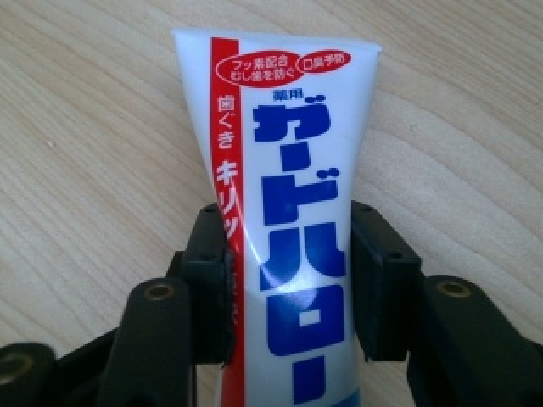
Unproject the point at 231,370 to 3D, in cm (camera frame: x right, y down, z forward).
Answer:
(-0.8, 3.4, 7.5)

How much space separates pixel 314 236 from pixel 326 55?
42mm

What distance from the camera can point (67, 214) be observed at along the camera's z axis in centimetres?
11.6

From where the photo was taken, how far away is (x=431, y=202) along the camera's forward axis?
0.402 ft

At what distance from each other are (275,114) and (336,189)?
2.1cm

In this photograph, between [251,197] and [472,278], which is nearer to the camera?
[251,197]

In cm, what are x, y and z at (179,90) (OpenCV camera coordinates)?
(-3.1, -3.8, 12.4)

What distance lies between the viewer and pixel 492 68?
0.429 feet

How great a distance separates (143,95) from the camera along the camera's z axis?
4.85 inches

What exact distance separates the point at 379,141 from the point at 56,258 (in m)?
0.111

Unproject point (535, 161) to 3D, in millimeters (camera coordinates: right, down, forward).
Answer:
(88, -14, 126)

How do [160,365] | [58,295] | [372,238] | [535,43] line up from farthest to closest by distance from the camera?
[535,43] → [58,295] → [372,238] → [160,365]

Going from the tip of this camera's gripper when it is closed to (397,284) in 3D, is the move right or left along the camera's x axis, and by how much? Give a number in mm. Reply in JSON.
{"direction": "right", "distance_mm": 20}

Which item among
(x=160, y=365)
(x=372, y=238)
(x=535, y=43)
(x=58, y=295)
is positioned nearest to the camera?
(x=160, y=365)

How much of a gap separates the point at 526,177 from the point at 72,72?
15.7 cm

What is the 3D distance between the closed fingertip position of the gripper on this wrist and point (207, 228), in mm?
35

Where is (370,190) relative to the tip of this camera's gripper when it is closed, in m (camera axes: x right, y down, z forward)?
(0.028, -0.011, 0.009)

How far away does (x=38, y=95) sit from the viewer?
0.121 metres

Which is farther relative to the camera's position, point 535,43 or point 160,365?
point 535,43

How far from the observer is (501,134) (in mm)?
127

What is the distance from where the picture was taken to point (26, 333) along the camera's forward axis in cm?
11.0

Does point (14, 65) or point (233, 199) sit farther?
point (14, 65)

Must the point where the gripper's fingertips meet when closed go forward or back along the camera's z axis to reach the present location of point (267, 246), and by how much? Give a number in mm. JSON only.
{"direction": "back", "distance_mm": 35}

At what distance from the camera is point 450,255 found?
12.0 cm

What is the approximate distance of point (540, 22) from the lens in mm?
134

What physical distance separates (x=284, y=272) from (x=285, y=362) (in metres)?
0.018

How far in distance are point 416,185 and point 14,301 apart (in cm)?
13.3
